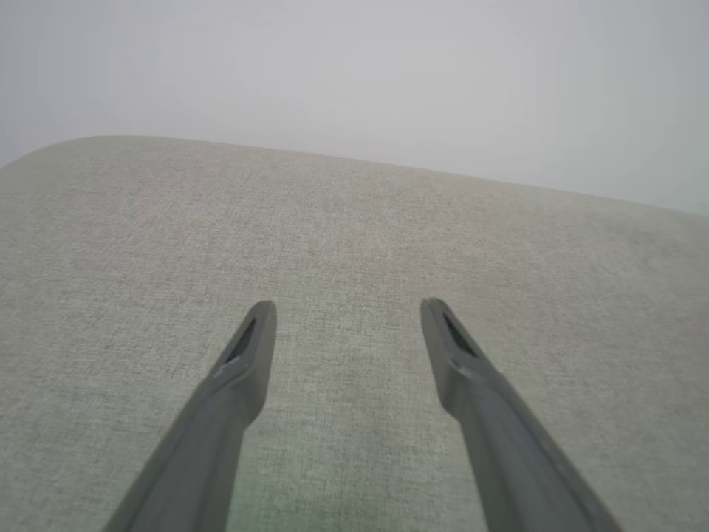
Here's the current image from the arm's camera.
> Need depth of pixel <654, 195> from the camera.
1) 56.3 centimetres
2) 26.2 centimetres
1
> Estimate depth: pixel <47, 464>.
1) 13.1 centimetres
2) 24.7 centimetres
1
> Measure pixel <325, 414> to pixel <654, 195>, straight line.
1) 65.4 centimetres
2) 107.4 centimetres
1
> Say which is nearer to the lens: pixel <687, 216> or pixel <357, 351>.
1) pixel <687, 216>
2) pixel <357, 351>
2
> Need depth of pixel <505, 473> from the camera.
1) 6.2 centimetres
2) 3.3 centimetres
1
